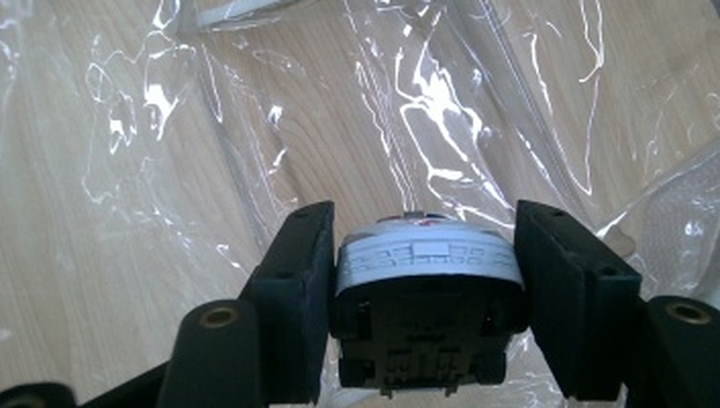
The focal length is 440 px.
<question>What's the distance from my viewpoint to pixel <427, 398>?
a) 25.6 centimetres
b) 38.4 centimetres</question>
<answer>a</answer>
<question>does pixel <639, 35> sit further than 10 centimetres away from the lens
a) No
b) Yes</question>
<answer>b</answer>
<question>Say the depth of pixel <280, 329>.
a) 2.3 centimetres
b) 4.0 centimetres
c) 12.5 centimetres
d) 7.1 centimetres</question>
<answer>d</answer>
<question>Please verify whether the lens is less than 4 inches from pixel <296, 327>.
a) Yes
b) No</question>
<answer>a</answer>
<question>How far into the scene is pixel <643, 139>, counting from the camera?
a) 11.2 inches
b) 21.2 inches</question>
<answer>a</answer>
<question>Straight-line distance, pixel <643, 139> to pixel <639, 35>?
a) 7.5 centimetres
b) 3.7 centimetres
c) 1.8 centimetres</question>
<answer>a</answer>
